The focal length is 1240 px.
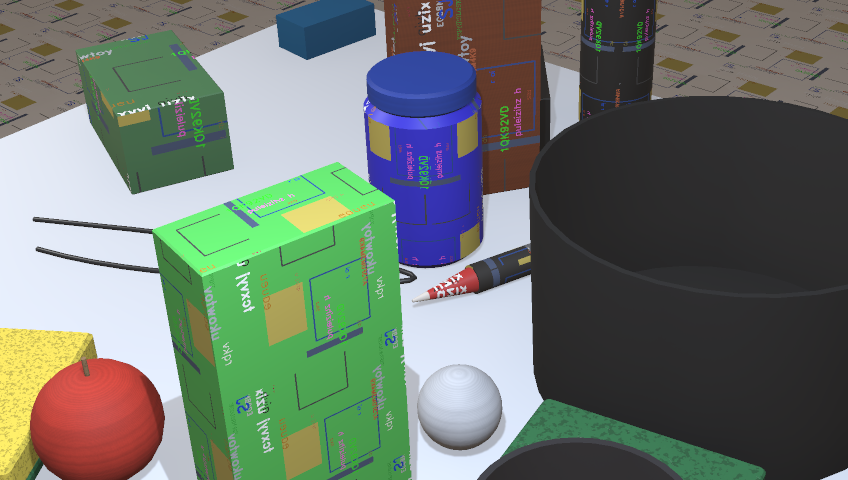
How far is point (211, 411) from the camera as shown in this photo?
48.8cm

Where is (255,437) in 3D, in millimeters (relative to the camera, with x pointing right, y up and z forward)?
(-67, -78, 492)

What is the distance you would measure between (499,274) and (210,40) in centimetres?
236.0

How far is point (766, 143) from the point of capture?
27.68 inches

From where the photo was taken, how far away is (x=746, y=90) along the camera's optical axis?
2.632 meters

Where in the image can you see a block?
(325, 26)

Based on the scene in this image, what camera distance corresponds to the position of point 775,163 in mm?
707

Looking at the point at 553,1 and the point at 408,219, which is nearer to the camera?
the point at 408,219

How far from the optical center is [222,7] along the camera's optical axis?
3.159 meters

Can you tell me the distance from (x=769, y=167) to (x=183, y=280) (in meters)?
0.383

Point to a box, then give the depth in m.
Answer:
(155, 111), 0.843 m

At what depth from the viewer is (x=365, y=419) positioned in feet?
1.724

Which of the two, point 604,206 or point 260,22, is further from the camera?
point 260,22

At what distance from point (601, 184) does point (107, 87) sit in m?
0.369

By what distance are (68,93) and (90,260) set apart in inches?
81.71

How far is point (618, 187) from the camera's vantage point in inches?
28.22

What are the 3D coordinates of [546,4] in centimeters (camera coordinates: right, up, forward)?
(30.5, 58.5, 308.9)

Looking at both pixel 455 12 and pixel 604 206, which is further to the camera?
pixel 455 12

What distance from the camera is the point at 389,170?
28.97 inches
